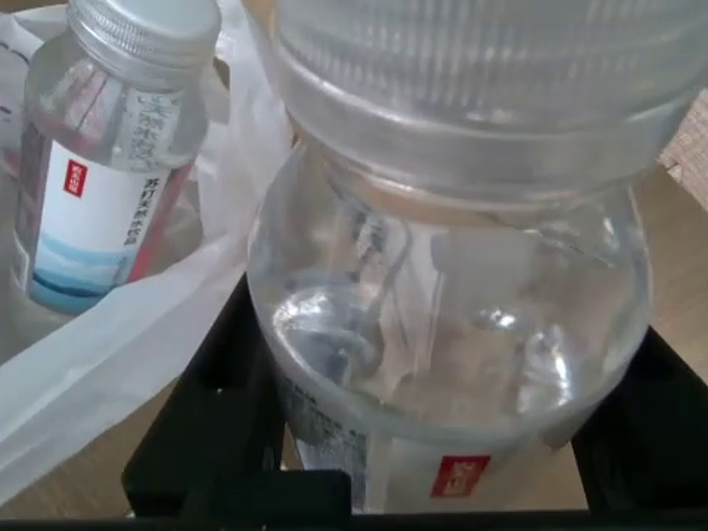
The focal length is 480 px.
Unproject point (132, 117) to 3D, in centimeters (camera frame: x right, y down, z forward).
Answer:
(-7.8, -5.2, 17.0)

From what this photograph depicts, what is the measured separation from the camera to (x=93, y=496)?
0.235 m

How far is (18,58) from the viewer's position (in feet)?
0.805

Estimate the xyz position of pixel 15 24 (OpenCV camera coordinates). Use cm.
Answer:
(-16.2, -11.6, 23.4)

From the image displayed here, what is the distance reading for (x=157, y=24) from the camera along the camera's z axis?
0.158 metres

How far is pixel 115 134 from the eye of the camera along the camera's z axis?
0.555 feet

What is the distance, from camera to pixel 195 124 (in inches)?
7.65

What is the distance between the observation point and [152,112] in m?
0.174

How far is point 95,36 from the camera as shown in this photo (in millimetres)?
154

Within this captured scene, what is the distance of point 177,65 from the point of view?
0.170 meters

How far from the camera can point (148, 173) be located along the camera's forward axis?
7.26 inches
